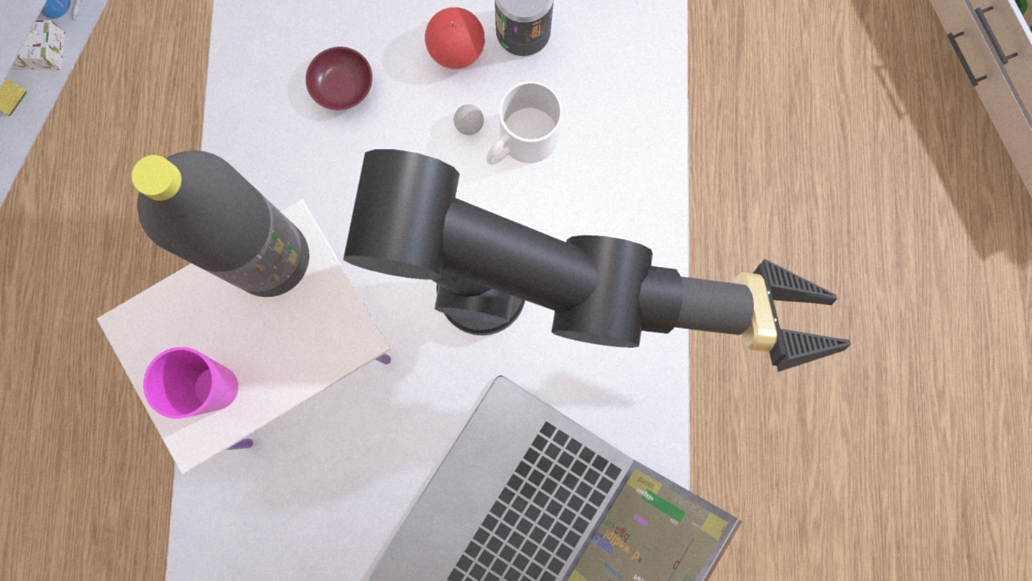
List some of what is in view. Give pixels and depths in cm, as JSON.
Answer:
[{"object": "bottle", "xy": [219, 222], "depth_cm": 70.6}, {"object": "can", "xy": [523, 25], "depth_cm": 109.6}]

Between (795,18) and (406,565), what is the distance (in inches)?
67.02

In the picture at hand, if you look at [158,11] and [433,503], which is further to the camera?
[158,11]

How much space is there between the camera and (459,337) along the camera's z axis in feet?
3.716

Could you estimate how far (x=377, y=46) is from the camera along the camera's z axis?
1193mm

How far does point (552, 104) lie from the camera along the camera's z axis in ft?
3.693

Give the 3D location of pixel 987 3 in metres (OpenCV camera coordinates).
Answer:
(0.994, -0.605, 1.872)

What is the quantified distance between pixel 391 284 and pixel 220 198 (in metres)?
0.452

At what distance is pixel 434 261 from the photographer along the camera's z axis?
751 millimetres

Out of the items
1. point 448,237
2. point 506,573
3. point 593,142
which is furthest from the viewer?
point 593,142

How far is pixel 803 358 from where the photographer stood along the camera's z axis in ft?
2.871

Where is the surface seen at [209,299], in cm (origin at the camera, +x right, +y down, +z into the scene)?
(-32.7, 1.0, 94.7)

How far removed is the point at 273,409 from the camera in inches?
36.59

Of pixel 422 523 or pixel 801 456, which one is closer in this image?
pixel 422 523

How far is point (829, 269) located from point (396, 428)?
4.375ft

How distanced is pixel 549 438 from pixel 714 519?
232 millimetres

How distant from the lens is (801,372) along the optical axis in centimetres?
204.7

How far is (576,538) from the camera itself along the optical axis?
1.082 metres
